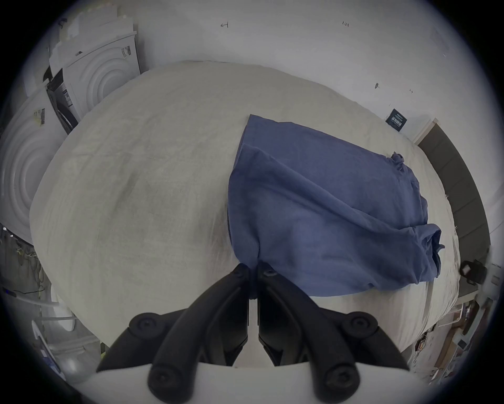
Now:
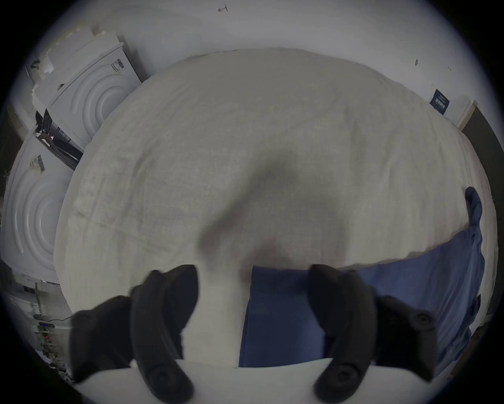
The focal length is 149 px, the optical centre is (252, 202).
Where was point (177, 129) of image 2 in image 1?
[178, 106]
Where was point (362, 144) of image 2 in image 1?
[289, 124]
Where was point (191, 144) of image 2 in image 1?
[187, 114]
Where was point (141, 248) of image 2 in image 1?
[144, 159]
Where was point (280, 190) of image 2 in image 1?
[234, 135]
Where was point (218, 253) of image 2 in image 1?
[196, 156]
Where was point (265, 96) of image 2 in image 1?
[236, 96]
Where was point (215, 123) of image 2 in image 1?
[203, 106]
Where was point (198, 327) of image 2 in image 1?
[173, 198]
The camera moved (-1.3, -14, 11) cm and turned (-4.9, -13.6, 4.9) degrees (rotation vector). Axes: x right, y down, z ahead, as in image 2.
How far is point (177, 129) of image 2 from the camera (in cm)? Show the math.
Same point in image 1: (178, 106)
Lens distortion: too large to triangulate
Estimated depth ≈ 21.2 cm
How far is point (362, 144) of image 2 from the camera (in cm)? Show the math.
Same point in image 1: (289, 124)
Lens distortion: too large to triangulate
Estimated depth ≈ 16.0 cm
